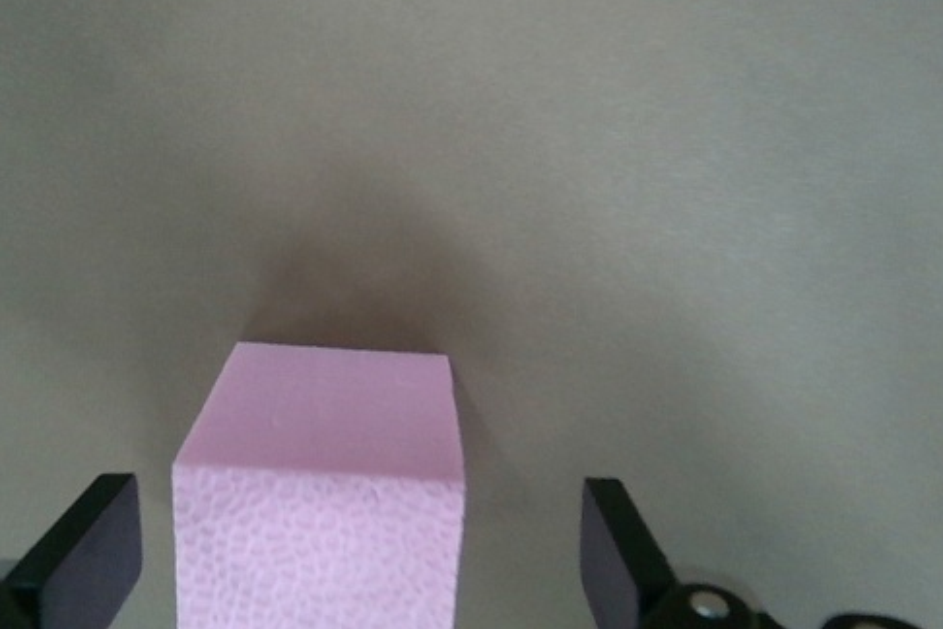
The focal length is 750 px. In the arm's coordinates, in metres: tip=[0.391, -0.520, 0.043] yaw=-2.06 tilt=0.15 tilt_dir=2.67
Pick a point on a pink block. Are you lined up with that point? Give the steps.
Pink block: pixel (325, 521)
Where the gripper would land: (360, 519)
Offset right in the picture ≈ -0.006 m
Offset up in the picture ≈ 0.009 m
Picture right, in the arm's axes = (cos(yaw), sin(yaw)) = (cos(-2.06), sin(-2.06)) = (-0.470, -0.883)
Picture up, in the arm's axes = (-sin(yaw), cos(yaw)) = (0.883, -0.470)
Move = offset right * picture right + offset up * picture up = -0.006 * (-0.470, -0.883) + 0.009 * (0.883, -0.470) = (0.011, 0.001) m
Target = tip + move = (0.391, -0.520) + (0.011, 0.001) = (0.402, -0.519) m
Length of the move = sqrt(0.011^2 + 0.001^2) = 0.011 m
Lined up (within 0.02 m)? 0.011 < 0.02, so yes
